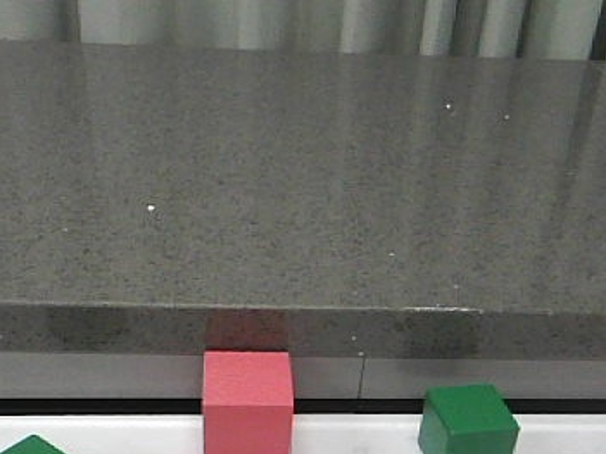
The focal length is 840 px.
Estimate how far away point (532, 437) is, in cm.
62.2
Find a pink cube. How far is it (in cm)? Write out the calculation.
Location: (249, 385)
Edges: (202, 411), (292, 411)
Span in the image = 292 - 202 = 90 px
Actual span ≈ 5.8 cm
Distance from the camera = focal length × actual span / span in the image = 840 × 5.8 / 90 = 54.1 cm
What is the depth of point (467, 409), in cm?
56.6
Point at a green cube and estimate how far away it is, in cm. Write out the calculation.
Location: (468, 425)
Edges: (418, 435), (517, 435)
Span in the image = 517 - 418 = 99 px
Actual span ≈ 6.9 cm
Distance from the camera = focal length × actual span / span in the image = 840 × 6.9 / 99 = 58.5 cm
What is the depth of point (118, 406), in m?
0.63
